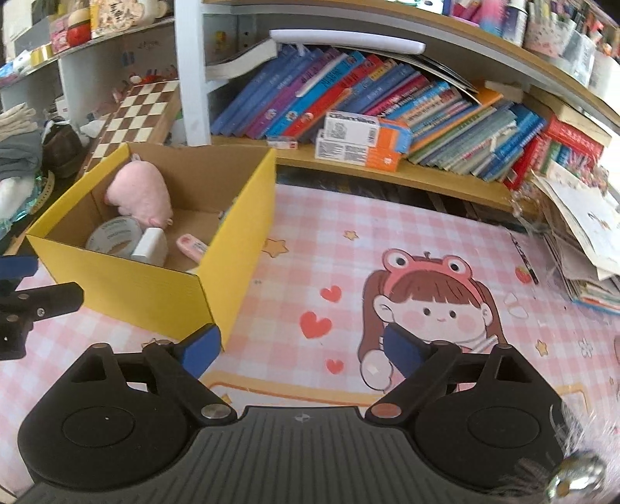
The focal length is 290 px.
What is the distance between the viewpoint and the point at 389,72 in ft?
1.326

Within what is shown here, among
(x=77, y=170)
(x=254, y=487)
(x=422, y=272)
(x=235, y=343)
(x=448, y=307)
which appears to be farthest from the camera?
(x=77, y=170)

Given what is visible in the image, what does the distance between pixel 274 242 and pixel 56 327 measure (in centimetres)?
32.4

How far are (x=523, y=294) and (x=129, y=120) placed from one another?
0.742 meters

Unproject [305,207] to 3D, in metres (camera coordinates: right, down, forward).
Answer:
(0.009, -0.080, 0.452)

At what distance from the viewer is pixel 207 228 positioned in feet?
1.318

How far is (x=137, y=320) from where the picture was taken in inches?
10.54

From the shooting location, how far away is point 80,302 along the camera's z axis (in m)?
0.140

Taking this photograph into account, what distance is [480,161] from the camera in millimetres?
478

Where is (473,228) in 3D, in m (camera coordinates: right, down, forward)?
(0.312, -0.053, 0.451)

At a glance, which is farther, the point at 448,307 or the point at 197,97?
the point at 197,97

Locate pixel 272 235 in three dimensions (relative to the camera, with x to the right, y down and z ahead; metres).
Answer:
(-0.039, -0.031, 0.402)

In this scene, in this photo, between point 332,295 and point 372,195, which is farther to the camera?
point 372,195

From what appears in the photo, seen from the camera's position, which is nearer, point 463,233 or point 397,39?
point 397,39

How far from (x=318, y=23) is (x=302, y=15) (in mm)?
43

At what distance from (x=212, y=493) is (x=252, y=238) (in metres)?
0.292

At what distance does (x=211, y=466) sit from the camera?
0.037 metres

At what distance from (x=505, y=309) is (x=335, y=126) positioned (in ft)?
1.262

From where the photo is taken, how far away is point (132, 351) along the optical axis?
261mm

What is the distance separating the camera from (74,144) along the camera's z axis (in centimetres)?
39.9

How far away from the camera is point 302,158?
48.8 cm

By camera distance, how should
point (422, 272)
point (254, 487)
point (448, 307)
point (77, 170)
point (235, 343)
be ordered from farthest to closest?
point (77, 170)
point (422, 272)
point (448, 307)
point (235, 343)
point (254, 487)

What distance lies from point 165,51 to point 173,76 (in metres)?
0.259
